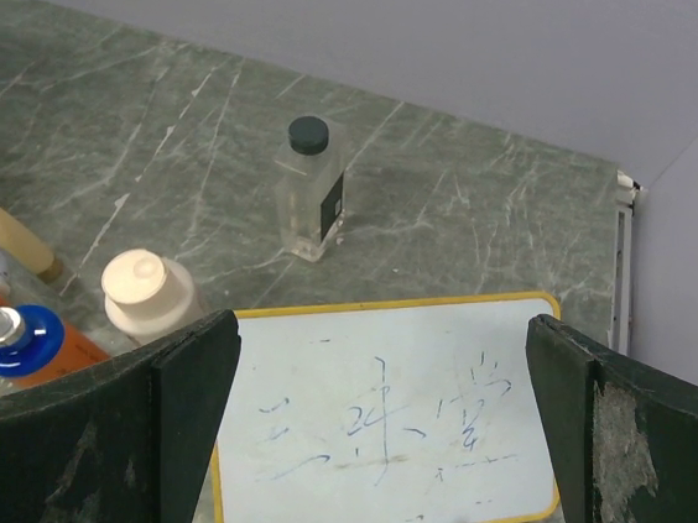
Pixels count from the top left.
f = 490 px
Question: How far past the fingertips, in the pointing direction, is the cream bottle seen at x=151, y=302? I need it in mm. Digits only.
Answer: 128

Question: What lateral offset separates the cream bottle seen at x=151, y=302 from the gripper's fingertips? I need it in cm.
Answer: 18.8 left

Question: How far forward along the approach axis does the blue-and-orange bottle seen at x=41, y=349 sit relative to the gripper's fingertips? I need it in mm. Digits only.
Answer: 93

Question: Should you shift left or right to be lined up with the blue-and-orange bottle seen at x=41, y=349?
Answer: left

